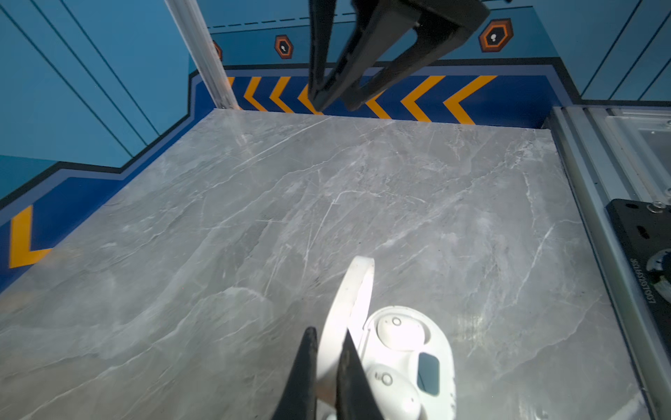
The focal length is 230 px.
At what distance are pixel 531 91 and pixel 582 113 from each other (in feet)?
0.27

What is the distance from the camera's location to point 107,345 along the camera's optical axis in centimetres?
26.1

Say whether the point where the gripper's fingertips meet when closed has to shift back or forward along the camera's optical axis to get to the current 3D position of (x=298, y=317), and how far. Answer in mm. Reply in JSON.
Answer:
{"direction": "forward", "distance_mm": 156}

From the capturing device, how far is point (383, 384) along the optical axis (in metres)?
0.08

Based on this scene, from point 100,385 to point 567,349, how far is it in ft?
1.44

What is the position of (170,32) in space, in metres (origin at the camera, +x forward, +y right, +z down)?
(0.512, -0.342, -0.354)

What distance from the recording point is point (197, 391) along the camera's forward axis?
221 mm

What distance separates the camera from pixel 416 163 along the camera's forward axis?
37.0 cm

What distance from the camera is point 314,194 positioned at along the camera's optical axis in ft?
1.19

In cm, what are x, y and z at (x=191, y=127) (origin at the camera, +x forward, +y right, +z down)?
(59.5, -34.3, -18.4)

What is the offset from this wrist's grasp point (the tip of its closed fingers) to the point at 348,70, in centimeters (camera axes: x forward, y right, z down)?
(2.6, 1.2, -11.5)

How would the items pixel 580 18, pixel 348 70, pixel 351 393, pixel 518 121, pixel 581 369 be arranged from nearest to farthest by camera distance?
pixel 351 393 → pixel 348 70 → pixel 581 369 → pixel 580 18 → pixel 518 121

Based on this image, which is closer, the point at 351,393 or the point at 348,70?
the point at 351,393

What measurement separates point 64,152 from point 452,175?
623 mm

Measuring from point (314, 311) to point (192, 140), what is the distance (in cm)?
46.1

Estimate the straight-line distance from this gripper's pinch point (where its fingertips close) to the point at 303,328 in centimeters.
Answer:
16.4

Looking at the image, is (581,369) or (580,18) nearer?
(581,369)

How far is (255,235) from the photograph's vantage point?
0.33 m

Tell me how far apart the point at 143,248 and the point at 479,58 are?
60.7 cm

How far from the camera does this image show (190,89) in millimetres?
577

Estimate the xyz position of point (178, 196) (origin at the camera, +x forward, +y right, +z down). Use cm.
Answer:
(40.6, -25.6, -1.4)

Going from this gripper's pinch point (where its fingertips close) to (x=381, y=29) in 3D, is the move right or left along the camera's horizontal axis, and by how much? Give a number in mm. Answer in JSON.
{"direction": "right", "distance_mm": 23}

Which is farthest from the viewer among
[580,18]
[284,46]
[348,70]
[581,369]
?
[284,46]

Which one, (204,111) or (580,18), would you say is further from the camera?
(204,111)

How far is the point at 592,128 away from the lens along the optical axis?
1.197ft

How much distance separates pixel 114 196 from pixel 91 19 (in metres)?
0.28

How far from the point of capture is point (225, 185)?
40.6 centimetres
